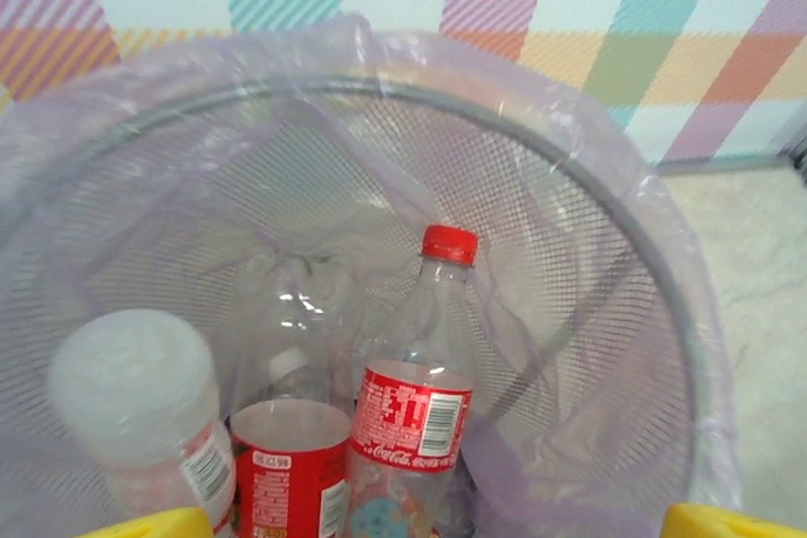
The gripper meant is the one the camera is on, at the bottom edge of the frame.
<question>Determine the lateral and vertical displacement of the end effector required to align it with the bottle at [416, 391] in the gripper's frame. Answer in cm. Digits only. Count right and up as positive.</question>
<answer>-0.8, -7.8</answer>
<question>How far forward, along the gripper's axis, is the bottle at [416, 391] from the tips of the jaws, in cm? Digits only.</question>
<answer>16.9</answer>
